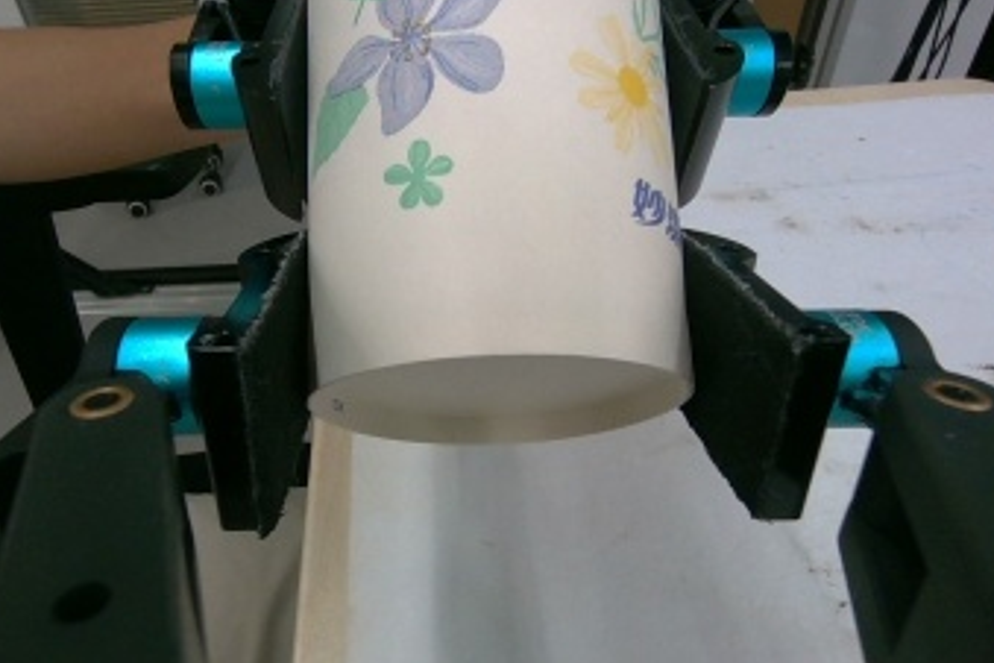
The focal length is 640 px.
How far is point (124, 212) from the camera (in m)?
1.923
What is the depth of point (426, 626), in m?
0.187
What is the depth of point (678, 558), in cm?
19.9
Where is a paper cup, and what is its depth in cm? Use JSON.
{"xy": [497, 303], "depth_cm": 7.2}
